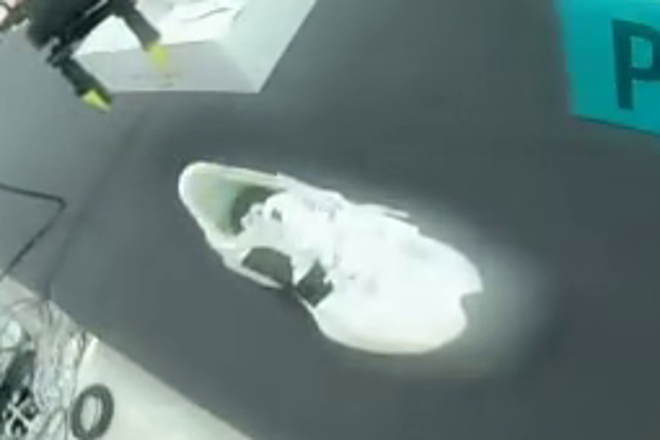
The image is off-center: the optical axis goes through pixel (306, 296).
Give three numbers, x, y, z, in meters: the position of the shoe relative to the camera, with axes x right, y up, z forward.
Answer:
[0.093, -0.004, 0.402]
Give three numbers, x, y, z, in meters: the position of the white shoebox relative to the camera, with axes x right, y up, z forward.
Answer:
[-0.047, 0.298, 0.632]
